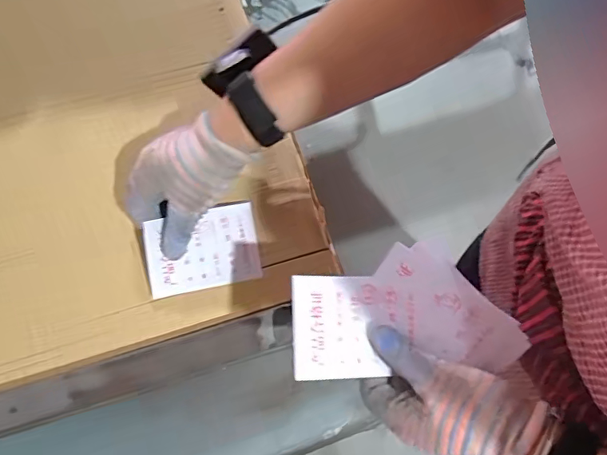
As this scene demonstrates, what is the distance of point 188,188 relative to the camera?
0.406 metres

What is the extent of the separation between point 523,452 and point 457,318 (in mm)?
98

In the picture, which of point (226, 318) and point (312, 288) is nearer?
point (312, 288)

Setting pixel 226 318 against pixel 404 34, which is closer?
pixel 404 34

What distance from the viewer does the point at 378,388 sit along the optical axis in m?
0.361

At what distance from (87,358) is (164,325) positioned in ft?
0.246

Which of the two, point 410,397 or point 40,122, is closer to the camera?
point 410,397

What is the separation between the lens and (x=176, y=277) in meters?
0.466

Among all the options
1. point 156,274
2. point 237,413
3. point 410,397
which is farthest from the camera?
point 237,413

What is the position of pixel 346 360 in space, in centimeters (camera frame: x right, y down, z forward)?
(3.2, 10.1, 36.4)

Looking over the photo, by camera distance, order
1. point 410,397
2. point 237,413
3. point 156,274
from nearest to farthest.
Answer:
point 410,397, point 156,274, point 237,413

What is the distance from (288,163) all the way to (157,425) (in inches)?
12.09

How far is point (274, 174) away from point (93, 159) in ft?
0.817

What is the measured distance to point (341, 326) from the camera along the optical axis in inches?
14.61

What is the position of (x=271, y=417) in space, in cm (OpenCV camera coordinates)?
(-3.4, 19.9, 50.8)

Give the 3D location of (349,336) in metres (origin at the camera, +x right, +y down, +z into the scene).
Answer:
(0.036, 0.084, 0.371)

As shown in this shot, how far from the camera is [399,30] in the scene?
35.6 centimetres

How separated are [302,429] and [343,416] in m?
0.045

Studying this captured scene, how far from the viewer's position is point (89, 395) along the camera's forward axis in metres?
0.440

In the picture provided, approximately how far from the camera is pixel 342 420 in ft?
1.661

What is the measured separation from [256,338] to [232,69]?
24.0cm

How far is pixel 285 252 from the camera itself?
1.591 feet

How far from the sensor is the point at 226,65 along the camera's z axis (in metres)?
0.412
